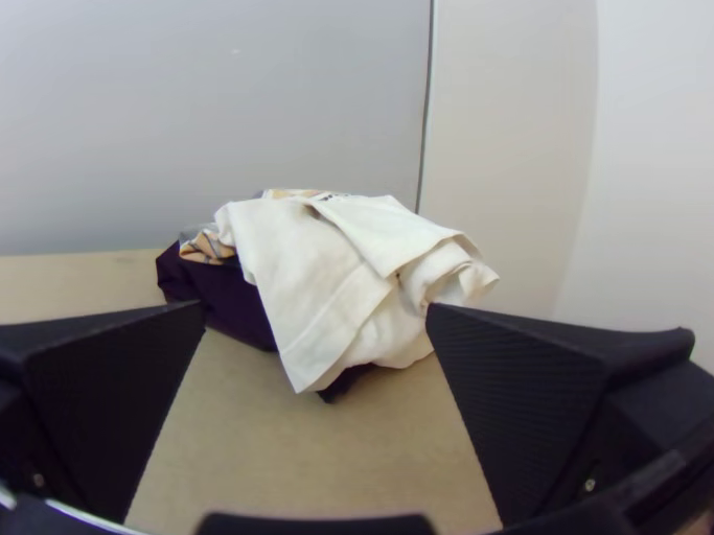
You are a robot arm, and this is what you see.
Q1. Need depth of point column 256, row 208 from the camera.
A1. That's 27.0 centimetres.

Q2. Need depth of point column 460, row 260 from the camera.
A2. That's 24.7 centimetres.

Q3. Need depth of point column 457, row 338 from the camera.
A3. That's 9.2 centimetres.

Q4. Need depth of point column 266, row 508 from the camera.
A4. That's 17.4 centimetres.

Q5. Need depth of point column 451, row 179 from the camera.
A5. That's 82.5 centimetres.

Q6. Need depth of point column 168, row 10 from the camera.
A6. That's 39.4 centimetres.

